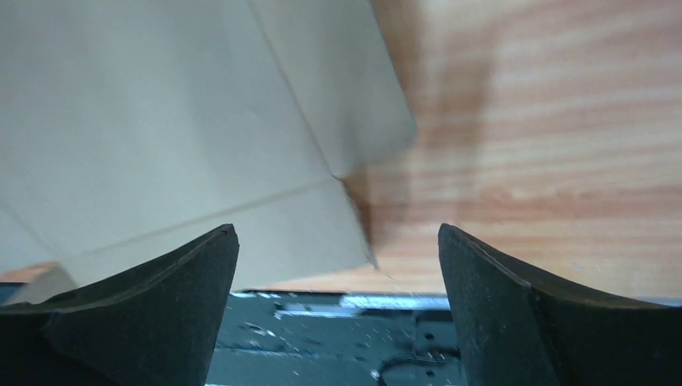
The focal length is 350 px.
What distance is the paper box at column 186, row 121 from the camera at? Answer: The camera is 19.7 centimetres from the paper box at column 186, row 121.
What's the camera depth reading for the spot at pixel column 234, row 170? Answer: Roughly 20.8 centimetres.
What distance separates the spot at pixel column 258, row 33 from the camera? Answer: Looks like 16.6 centimetres.
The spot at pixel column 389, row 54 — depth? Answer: Roughly 16.0 centimetres from the viewpoint.
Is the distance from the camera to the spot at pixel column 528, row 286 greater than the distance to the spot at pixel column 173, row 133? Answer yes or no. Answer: No.
